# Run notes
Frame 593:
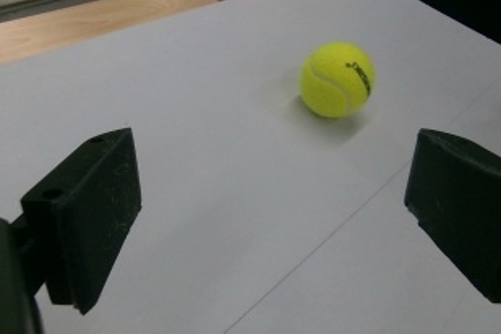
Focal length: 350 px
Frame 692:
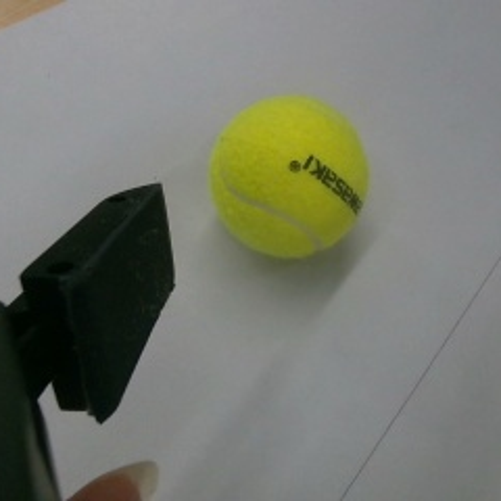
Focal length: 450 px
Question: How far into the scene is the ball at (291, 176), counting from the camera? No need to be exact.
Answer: Its depth is about 16 cm.

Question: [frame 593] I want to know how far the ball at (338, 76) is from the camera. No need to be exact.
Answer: Looks like 29 cm.

